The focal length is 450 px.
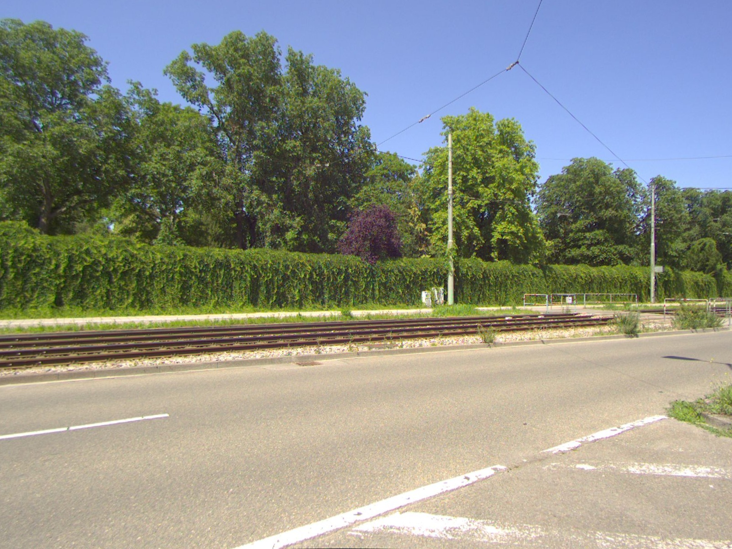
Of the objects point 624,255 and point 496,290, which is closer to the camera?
point 496,290

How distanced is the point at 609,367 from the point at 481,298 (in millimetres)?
22851

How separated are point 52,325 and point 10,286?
5.12m

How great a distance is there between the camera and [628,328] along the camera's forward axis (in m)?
14.5

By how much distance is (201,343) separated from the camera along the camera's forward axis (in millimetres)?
10985

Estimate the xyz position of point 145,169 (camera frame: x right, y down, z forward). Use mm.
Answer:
(-12193, -5526, 24363)

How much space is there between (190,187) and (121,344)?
16.7 metres

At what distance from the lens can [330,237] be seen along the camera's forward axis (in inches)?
1132

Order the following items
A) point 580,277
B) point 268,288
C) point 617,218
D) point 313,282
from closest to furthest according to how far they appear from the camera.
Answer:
point 268,288 → point 313,282 → point 580,277 → point 617,218

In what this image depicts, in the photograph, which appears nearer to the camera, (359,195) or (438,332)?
(438,332)

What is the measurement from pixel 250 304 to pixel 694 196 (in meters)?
64.8

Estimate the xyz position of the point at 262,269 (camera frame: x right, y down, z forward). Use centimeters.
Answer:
(-505, -23, 2176)

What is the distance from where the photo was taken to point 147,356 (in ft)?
30.0

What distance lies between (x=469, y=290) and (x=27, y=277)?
78.4 feet

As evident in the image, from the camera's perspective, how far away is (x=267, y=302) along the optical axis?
2194 centimetres

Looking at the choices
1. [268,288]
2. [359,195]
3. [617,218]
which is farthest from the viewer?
[617,218]

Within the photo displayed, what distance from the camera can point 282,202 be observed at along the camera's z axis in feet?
103

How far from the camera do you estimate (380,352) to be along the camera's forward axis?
967 cm

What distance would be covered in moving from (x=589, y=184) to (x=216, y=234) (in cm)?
4310

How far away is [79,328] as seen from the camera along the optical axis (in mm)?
13004

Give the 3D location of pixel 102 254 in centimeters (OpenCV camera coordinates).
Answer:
(-1066, -77, 1777)

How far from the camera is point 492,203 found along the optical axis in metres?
37.3

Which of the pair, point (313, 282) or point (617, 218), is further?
point (617, 218)
